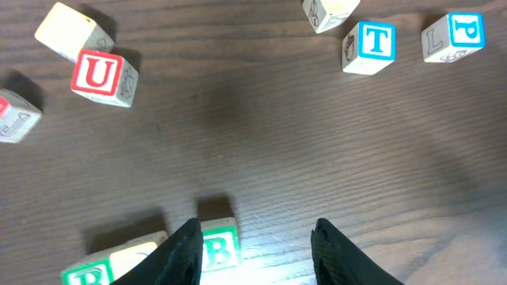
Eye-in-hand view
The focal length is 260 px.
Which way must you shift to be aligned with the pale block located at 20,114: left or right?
left
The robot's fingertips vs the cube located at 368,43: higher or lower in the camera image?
lower
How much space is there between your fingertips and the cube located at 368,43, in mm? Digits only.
173
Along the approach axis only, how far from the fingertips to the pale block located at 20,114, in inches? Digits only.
3.8
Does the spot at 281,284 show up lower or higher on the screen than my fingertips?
lower
